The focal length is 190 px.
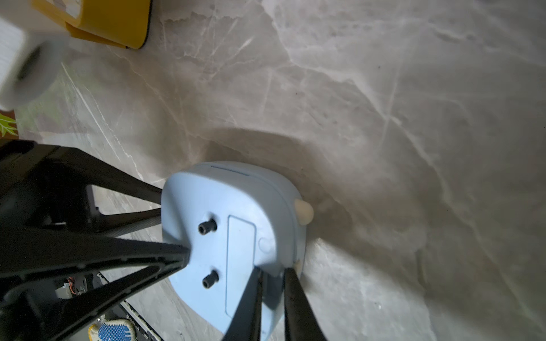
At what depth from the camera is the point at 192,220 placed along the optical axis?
112mm

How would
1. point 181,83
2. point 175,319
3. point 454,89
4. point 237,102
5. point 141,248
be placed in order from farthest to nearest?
point 175,319 → point 181,83 → point 237,102 → point 141,248 → point 454,89

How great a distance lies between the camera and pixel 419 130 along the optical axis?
3.39 inches

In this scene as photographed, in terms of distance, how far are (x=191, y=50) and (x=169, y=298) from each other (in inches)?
9.40

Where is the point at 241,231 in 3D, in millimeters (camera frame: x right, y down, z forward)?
(-15, 28, 95)

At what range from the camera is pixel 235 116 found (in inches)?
5.28

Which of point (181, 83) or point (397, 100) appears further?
point (181, 83)

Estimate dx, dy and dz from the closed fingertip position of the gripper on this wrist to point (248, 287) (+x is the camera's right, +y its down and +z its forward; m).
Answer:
(-0.010, -0.005, -0.016)

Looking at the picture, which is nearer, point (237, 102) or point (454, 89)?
point (454, 89)

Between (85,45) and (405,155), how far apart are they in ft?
1.10

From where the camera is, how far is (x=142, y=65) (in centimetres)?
17.7

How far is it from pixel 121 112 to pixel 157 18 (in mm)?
103

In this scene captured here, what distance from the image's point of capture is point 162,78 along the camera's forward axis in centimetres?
16.6

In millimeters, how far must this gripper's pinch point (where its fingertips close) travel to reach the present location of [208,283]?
36

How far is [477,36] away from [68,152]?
0.21 metres

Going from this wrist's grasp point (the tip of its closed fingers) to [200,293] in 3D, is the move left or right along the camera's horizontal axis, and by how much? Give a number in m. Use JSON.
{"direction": "left", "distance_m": 0.044}

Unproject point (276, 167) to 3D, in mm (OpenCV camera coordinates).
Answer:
(3, -1, 124)

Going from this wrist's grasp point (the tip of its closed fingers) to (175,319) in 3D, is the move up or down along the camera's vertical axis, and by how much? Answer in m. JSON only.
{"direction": "down", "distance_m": 0.109}

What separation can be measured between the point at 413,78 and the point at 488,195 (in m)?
0.05

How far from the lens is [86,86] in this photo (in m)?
0.24

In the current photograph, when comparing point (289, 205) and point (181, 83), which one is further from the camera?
point (181, 83)

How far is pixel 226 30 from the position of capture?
12.7 centimetres

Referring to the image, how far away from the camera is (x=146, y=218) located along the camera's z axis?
5.78 inches

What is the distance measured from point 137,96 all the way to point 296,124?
0.17 meters

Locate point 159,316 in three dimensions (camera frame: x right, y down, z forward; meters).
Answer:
(-0.138, 0.168, 0.236)

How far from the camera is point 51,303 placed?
0.09m

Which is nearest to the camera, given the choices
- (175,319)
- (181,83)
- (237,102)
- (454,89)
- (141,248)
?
(454,89)
